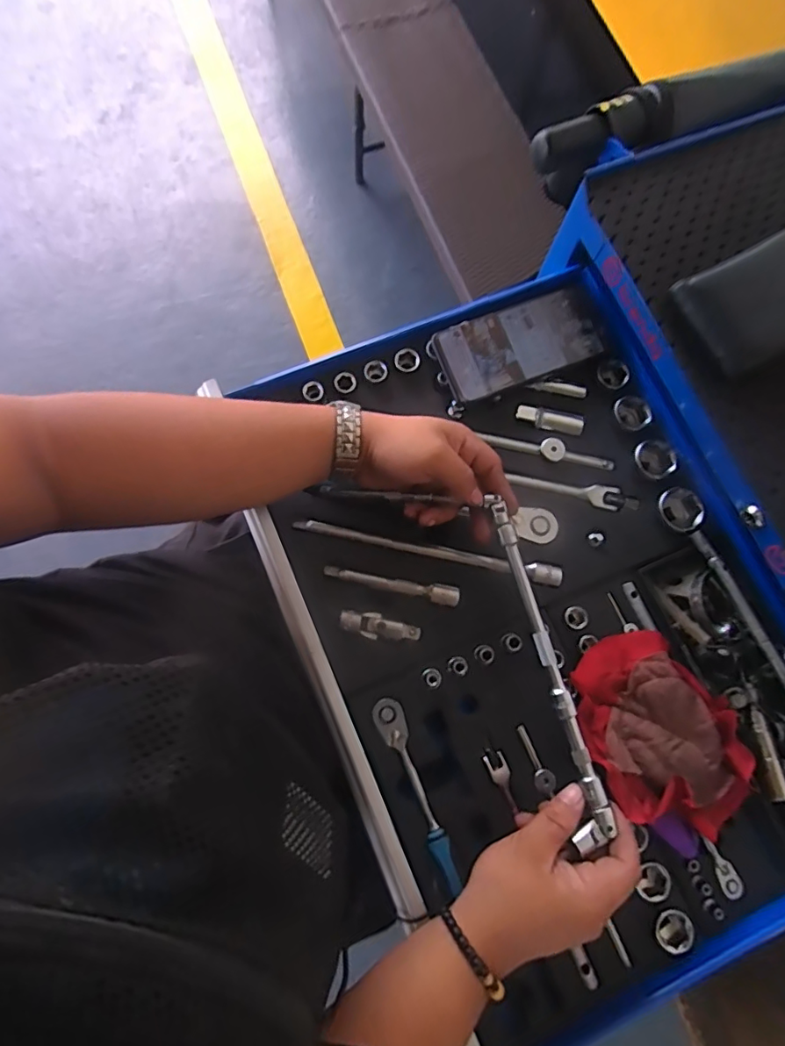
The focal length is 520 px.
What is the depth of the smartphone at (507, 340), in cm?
49.8
